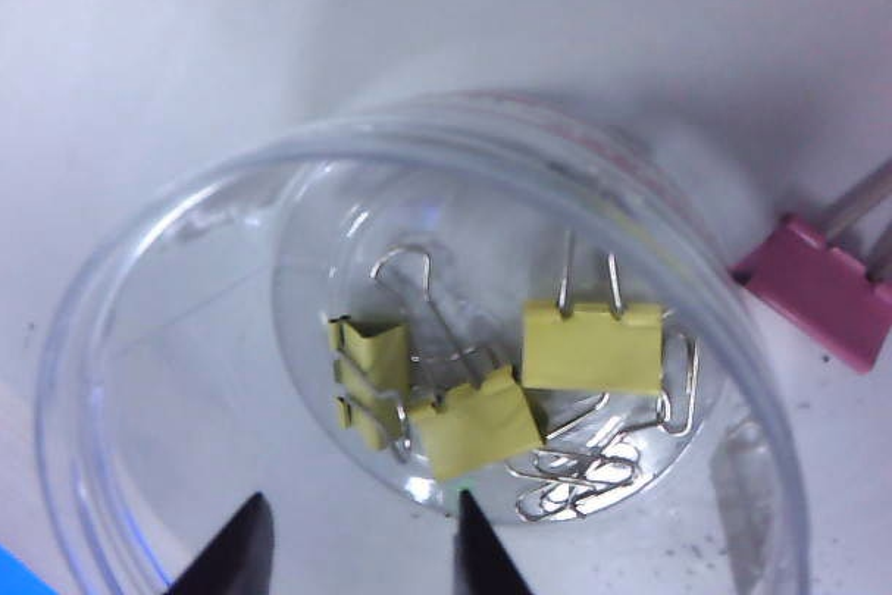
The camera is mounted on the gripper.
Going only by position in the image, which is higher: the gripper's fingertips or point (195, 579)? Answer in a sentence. The gripper's fingertips are higher in the image.
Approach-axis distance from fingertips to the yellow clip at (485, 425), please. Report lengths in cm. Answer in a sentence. Along where the gripper points, the separation between its tips and the yellow clip at (485, 425) is 3.8 cm.
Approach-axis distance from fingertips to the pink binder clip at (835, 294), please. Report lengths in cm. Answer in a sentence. Along where the gripper points, the separation between its tips and the pink binder clip at (835, 294) is 3.5 cm.
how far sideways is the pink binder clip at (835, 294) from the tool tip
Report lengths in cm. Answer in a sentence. The side-to-side move that centers the gripper on the pink binder clip at (835, 294) is 7.9 cm to the right.
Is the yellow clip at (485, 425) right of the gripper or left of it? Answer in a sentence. From the hand's current position, the yellow clip at (485, 425) is to the right.
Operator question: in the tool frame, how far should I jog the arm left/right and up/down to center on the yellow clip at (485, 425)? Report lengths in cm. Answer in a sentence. To line the gripper up with the yellow clip at (485, 425) in its own frame, it should move 2.0 cm to the right and 2.5 cm down.
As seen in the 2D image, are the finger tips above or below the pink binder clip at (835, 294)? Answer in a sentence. In the 2D image, the finger tips are below the pink binder clip at (835, 294).
